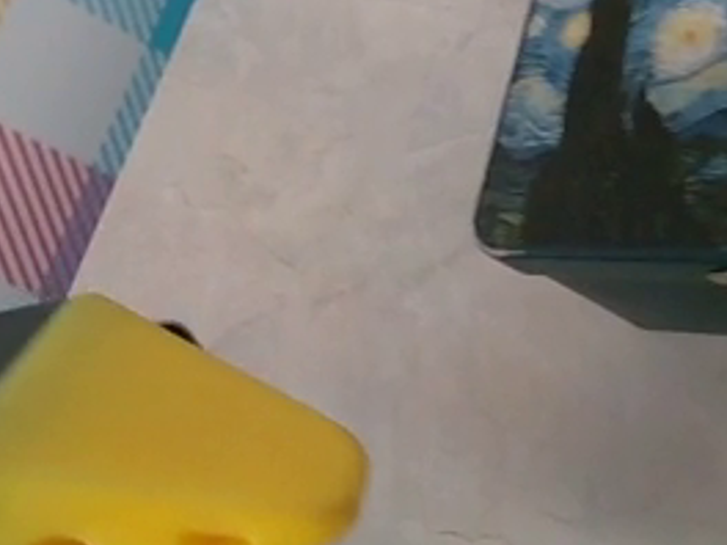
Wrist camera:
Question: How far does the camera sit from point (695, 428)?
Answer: Approx. 315 mm

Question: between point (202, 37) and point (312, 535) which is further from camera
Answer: Point (202, 37)

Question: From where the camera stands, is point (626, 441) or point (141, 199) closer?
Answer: Point (626, 441)

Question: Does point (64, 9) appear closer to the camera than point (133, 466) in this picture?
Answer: No

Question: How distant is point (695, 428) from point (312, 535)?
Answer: Approx. 236 mm

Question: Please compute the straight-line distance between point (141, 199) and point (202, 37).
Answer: Approx. 102 mm

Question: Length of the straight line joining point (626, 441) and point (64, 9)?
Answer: Approx. 497 mm

